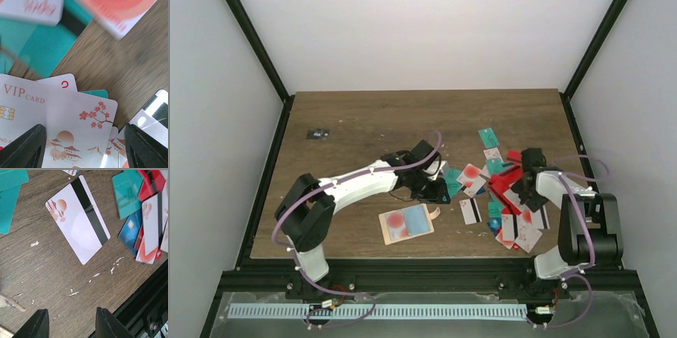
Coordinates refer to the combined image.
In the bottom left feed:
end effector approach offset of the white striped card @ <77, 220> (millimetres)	118
